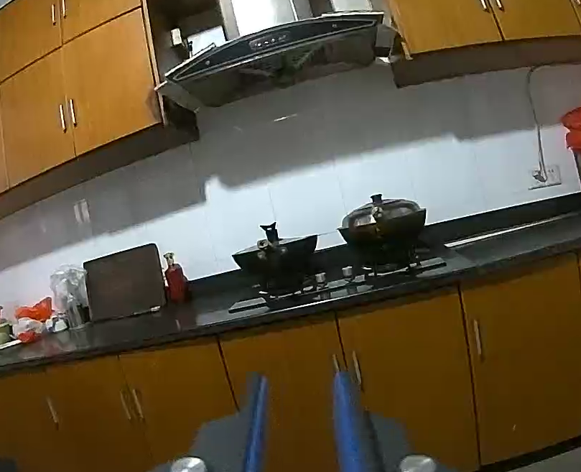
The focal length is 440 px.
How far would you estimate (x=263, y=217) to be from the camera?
1888 mm

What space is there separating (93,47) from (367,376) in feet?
5.382

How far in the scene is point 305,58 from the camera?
157.8 cm

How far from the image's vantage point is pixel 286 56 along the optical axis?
4.997 ft

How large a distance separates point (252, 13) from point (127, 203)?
1.035m

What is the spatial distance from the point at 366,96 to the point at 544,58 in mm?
819

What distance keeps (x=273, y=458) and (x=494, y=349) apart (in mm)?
807

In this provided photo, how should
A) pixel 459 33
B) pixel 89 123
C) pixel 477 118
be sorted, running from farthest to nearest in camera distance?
pixel 477 118
pixel 89 123
pixel 459 33

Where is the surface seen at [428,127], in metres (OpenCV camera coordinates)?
(0.580, -0.468, 1.776)

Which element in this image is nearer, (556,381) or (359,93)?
(556,381)

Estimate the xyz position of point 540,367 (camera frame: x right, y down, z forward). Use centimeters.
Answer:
(79.9, 40.4, 120.0)

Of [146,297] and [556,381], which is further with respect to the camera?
[146,297]

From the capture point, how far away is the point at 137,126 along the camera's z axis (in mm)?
1570

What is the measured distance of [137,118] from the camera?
1.569m

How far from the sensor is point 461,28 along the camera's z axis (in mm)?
1386

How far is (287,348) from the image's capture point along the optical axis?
1.313 m

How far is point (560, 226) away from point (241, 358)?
1.242m

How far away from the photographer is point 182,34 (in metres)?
1.898

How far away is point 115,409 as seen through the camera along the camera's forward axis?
1414 millimetres

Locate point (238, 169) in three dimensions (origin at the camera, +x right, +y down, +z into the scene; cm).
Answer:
(-22.8, -29.2, 190.3)

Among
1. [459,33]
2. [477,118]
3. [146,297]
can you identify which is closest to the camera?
[459,33]

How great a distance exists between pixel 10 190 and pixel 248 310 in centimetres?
125.7

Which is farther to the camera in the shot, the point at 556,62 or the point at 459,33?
the point at 556,62
